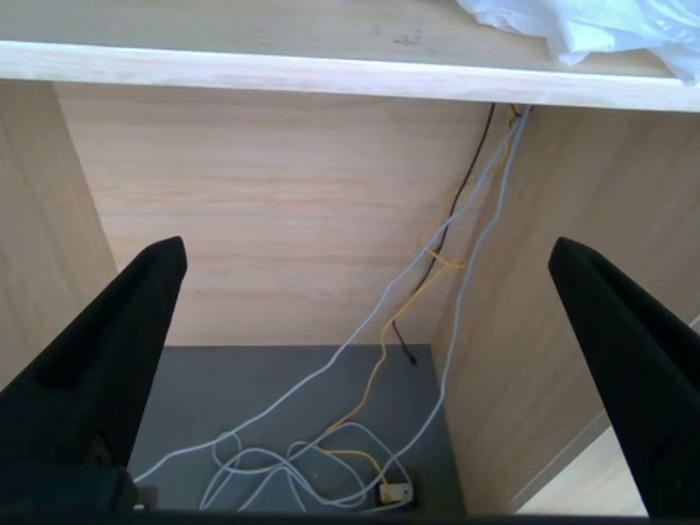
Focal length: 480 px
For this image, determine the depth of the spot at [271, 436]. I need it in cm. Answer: ~99.5 centimetres.
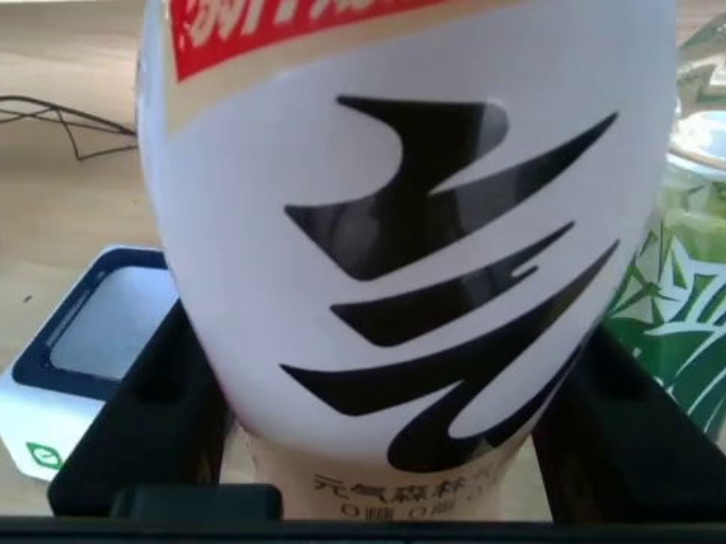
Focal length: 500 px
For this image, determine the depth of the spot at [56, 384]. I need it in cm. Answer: ~20.5 centimetres.
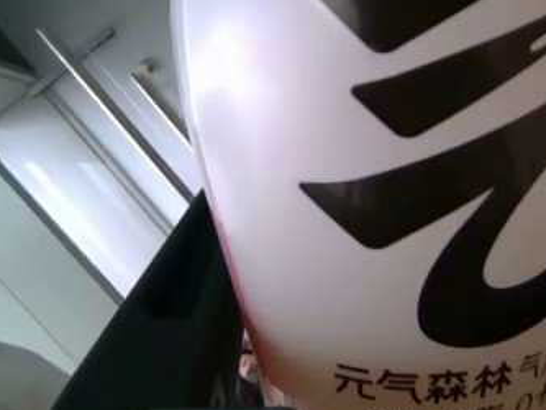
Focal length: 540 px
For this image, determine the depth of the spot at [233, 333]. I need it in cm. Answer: ~9.1 centimetres.
